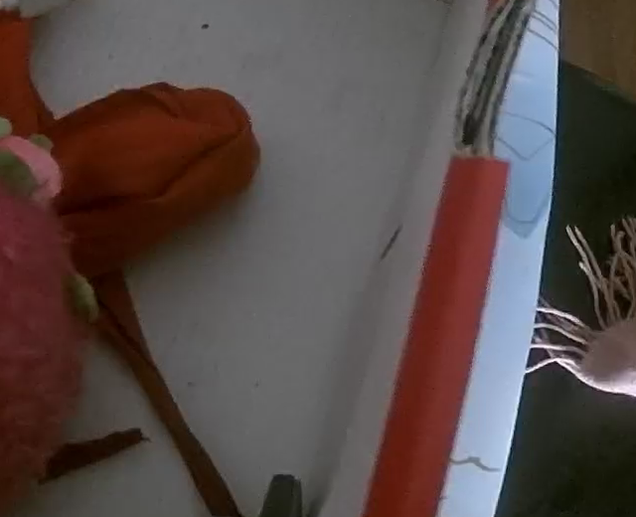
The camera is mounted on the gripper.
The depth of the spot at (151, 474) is 177 mm.
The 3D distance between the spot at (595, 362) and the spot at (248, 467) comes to 413 mm.
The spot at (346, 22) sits 225 mm from the camera.
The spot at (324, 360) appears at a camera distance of 191 mm.
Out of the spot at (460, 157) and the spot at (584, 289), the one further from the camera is the spot at (584, 289).
